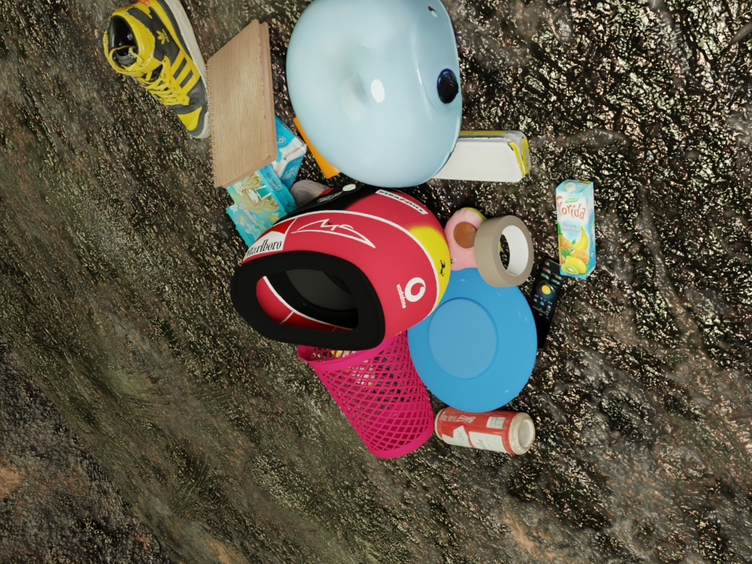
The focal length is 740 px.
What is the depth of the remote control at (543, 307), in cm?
104.5
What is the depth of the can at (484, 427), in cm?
122.5
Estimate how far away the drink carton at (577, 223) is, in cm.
93.7
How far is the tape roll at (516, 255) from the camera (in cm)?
98.7
